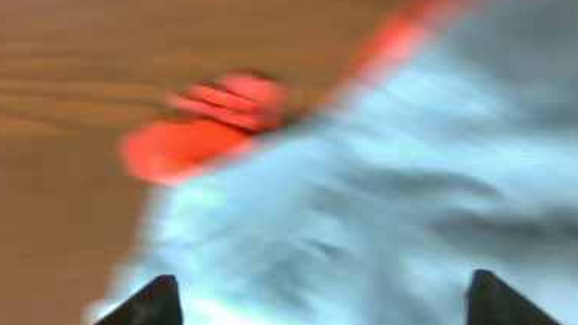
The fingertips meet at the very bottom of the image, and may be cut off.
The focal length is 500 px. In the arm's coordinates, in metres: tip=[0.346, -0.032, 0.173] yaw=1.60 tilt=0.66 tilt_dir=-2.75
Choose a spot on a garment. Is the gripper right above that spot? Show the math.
Garment: pixel (575, 154)
Going straight down, the gripper lands at: (411, 255)
Offset right in the picture ≈ 0.085 m
Offset up in the picture ≈ 0.053 m
Picture right, in the arm's axes = (cos(yaw), sin(yaw)) = (cos(1.60), sin(1.60)) = (-0.029, 1.000)
Picture up, in the arm's axes = (-sin(yaw), cos(yaw)) = (-1.000, -0.029)
Move = offset right * picture right + offset up * picture up = 0.085 * (-0.029, 1.000) + 0.053 * (-1.000, -0.029) = (-0.055, 0.083) m
Target = tip + move = (0.346, -0.032) + (-0.055, 0.083) = (0.291, 0.051) m
Distance to move = sqrt((-0.055)^2 + 0.083^2) = 0.100 m
Lined up (within 0.02 m)? 0.100 >= 0.02, so no
